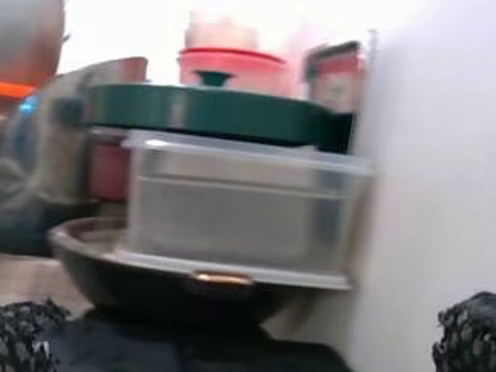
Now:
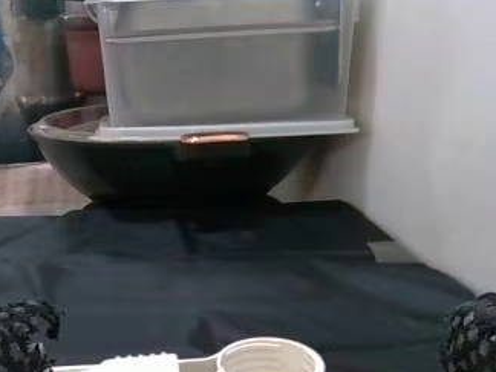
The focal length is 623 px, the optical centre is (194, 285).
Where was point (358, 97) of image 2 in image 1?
[353, 256]
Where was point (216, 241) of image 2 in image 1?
[209, 371]
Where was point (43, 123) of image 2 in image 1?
[61, 230]
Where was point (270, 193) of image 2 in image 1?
[261, 325]
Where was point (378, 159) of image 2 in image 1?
[364, 318]
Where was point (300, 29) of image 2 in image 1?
[308, 194]
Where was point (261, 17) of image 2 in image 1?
[276, 178]
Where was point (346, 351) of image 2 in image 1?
out of view
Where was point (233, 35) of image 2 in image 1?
[249, 189]
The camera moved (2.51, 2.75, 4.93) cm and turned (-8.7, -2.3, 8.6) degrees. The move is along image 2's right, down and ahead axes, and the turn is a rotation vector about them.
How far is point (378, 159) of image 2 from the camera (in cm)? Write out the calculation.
Same point in image 1: (364, 318)
Lens distortion: small
With the camera's turn undone = (364, 318) rotated by (8.7, 2.3, -8.6) degrees = (388, 195)
Disparity in y = 195 - 159 = 36 px
Pixels from centre = 195 - 285 = -90 px
Depth = (focal length * move down - pixels from centre * move ahead) / disparity = (623 * 2.75 - (-90) * 4.93) / 36 = (1713.25 - (-443.7)) / 36 = 2156.95 / 36 = 59.9 cm
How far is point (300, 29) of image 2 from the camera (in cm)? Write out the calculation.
Same point in image 1: (308, 194)
Lens distortion: small
With the camera's turn undone = (308, 194) rotated by (8.7, 2.3, -8.6) degrees = (316, 75)
Disparity in y = 75 - 29 = 46 px
Pixels from centre = 75 - 285 = -210 px
Depth = (focal length * move down - pixels from centre * move ahead) / disparity = (623 * 2.75 - (-210) * 4.93) / 46 = (1713.25 - (-1035.3)) / 46 = 2748.55 / 46 = 59.8 cm
